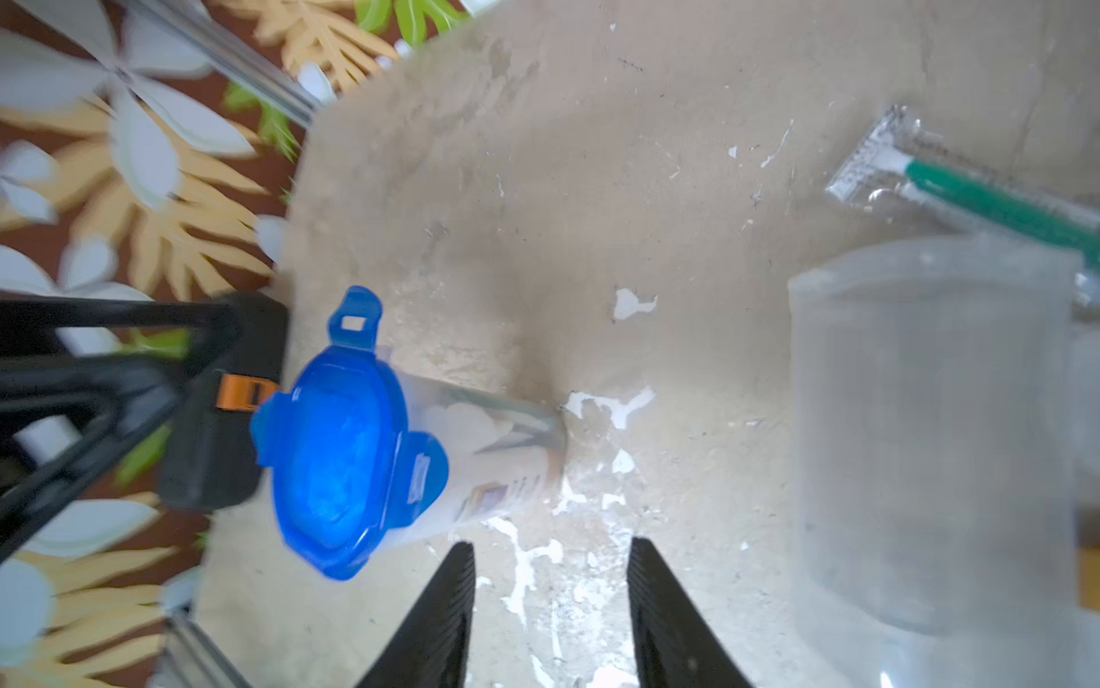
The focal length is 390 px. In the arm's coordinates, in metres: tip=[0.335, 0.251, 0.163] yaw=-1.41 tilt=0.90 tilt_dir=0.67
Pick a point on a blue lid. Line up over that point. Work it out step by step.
Blue lid: at (357, 471)
Going straight down, the gripper lands at: (691, 509)
Offset right in the image ≈ -0.087 m
Offset up in the image ≈ 0.019 m
Image right, in the arm's axes = (cos(yaw), sin(yaw)) = (cos(-1.41), sin(-1.41)) = (0.160, -0.987)
Image up, in the arm's axes = (-sin(yaw), cos(yaw)) = (0.987, 0.160)
Move = offset right × image right + offset up × image up = -0.087 × (0.160, -0.987) + 0.019 × (0.987, 0.160) = (0.005, 0.089) m
New position = tip + move = (0.335, 0.251) + (0.005, 0.089) = (0.340, 0.340) m
Distance to move = √(0.005² + 0.089²) = 0.089 m
Already lined up (within 0.02 m)? 0.089 ≥ 0.02, so no
